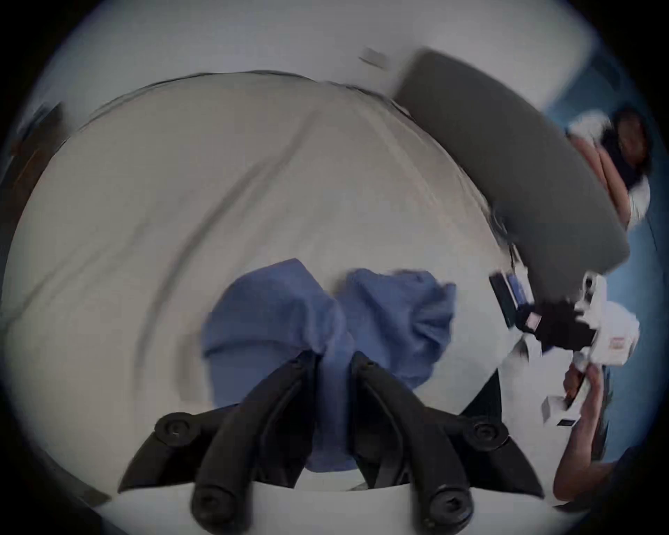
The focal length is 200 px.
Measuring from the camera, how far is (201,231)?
24.3cm

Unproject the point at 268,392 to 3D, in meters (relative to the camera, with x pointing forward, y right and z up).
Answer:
(0.065, -0.026, -0.048)

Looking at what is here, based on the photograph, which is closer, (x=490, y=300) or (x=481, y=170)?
(x=490, y=300)

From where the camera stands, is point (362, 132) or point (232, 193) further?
point (362, 132)

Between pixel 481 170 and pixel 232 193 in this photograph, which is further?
pixel 481 170

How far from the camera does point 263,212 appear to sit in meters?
0.289

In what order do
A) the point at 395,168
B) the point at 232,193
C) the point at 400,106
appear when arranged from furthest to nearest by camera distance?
the point at 400,106, the point at 395,168, the point at 232,193

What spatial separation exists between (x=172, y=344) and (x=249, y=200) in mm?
238

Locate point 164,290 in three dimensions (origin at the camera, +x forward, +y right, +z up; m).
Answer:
(0.192, -0.218, -0.029)

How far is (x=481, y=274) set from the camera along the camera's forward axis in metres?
0.397

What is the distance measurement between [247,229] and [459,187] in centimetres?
68.6

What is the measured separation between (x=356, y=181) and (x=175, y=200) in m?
0.349

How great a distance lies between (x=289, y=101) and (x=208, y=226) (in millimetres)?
582

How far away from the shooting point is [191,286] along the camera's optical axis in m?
0.209

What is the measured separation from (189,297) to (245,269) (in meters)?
0.082

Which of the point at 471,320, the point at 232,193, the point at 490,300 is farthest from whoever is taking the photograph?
the point at 490,300

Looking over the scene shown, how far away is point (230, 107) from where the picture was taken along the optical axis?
1.364 ft

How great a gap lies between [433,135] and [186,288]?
117.3cm

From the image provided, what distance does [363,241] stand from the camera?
0.323 meters

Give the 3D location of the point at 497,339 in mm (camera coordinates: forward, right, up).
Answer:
(327, 361, -159)

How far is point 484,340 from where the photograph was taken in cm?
31.4

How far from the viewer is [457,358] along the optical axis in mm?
277

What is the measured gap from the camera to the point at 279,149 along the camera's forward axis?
1.210ft
